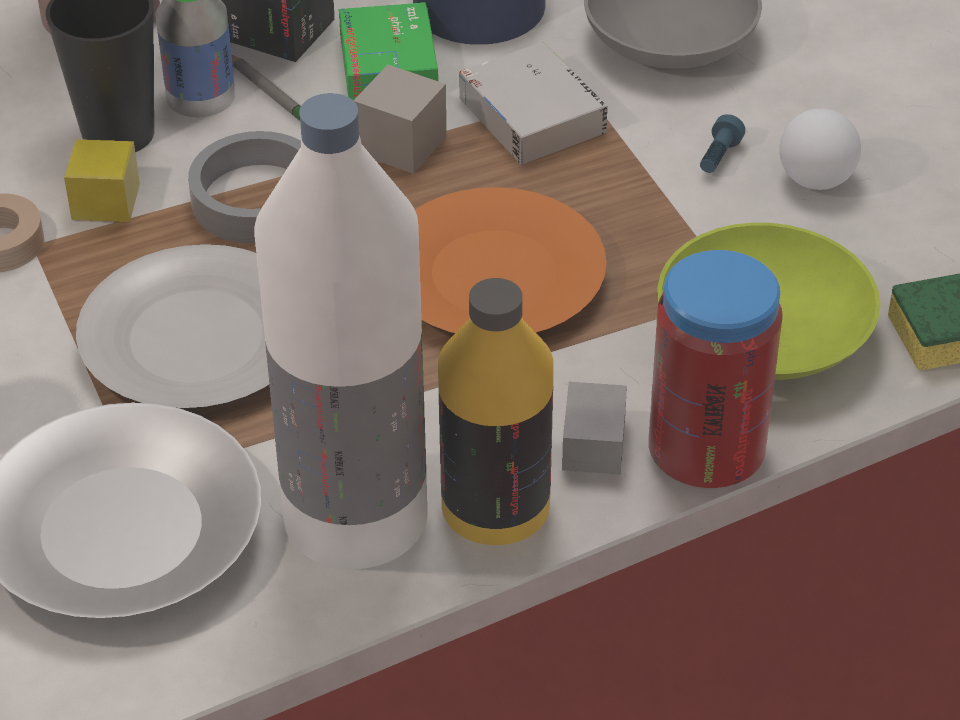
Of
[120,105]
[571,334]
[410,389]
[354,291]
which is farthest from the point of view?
[120,105]

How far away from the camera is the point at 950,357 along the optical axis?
4.730 feet

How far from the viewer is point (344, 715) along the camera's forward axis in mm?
2214

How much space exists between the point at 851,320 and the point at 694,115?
249 mm

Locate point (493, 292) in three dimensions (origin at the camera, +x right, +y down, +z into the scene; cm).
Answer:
(0.8, -3.8, 124.5)

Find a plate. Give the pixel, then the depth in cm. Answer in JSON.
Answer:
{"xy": [178, 327], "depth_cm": 147.2}

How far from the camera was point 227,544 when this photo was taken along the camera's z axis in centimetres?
132.2

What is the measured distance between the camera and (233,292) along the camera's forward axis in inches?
58.81

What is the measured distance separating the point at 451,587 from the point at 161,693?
0.181 m

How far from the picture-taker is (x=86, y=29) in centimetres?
158.8

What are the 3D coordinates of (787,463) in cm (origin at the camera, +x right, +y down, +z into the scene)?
(19.1, 6.4, 138.9)

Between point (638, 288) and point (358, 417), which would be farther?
point (638, 288)

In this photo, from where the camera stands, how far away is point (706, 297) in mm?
1291

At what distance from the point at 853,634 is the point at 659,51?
32.55 inches

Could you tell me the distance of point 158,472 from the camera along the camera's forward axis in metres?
1.380

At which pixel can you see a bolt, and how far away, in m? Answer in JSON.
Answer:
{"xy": [724, 138], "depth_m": 1.589}

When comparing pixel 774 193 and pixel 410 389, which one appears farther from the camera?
pixel 774 193

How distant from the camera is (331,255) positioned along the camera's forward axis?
1.162 m

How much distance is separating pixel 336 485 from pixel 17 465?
21.9cm
